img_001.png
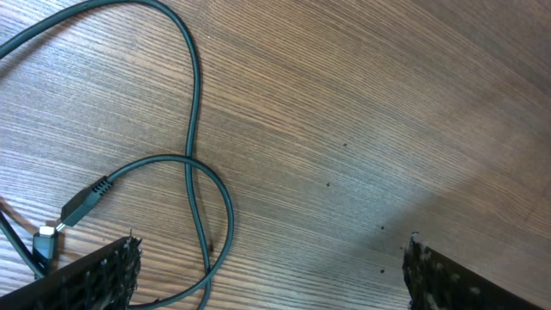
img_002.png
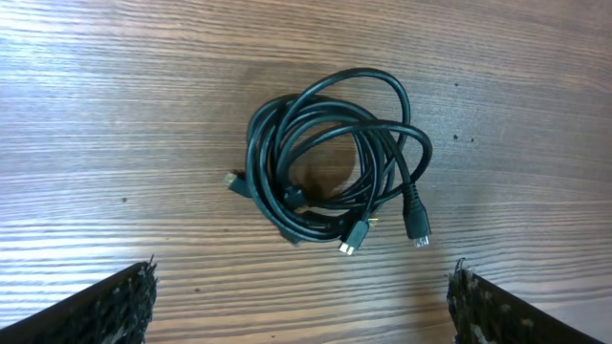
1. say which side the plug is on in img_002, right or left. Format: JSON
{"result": "right"}
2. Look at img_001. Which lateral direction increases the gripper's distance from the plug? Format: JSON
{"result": "right"}
